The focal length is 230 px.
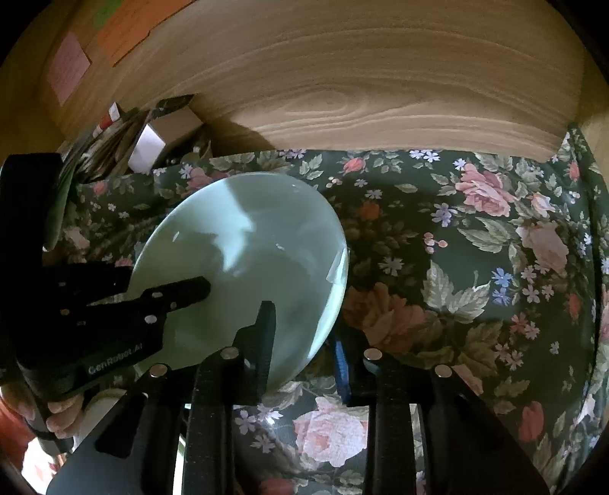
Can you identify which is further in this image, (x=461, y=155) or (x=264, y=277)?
(x=461, y=155)

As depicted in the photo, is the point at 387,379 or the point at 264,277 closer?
the point at 387,379

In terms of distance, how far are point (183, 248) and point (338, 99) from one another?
18.8 cm

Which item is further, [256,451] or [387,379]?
[256,451]

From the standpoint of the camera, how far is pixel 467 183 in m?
0.16

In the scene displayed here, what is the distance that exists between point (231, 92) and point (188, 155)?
8.0 centimetres

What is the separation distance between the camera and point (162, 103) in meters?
0.17

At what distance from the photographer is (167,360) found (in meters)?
0.12

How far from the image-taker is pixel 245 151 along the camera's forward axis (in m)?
0.26

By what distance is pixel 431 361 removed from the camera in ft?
0.34

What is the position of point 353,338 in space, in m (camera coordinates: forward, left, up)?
(0.087, -0.022, -0.034)

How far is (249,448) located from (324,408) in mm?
53

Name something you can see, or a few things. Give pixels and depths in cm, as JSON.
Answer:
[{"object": "wooden wall", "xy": [362, 95], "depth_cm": 17.4}, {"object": "bowl", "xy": [251, 267], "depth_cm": 15.9}]

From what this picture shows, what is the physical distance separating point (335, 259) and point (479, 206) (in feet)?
0.48

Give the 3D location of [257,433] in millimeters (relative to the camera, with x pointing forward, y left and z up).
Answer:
(107, 23, -106)

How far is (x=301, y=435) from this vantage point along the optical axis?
10.1 cm

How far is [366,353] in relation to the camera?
2.99 inches

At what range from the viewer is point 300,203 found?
0.13 meters
